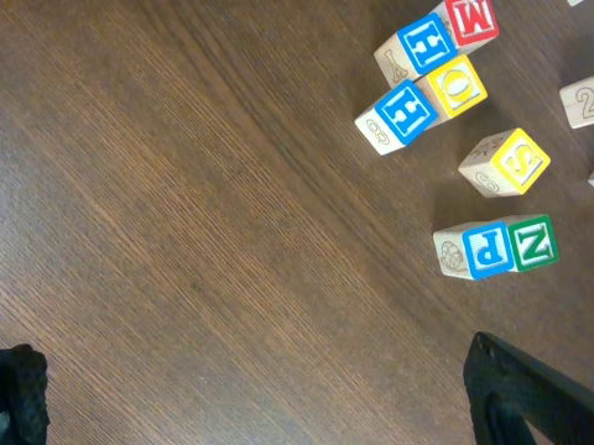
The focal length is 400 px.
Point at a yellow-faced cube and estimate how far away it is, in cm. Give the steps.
Location: (507, 161)
Edge pixels: (482, 141), (529, 188)
Apparent size = sqrt((529 - 482)^2 + (188 - 141)^2) = 66 px
Actual size: about 4.2 cm
Depth = focal length * actual size / apparent size = 400 * 4.2 / 66 = 25.5 cm
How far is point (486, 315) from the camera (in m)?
0.272
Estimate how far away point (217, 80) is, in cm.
25.4
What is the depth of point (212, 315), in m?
0.250
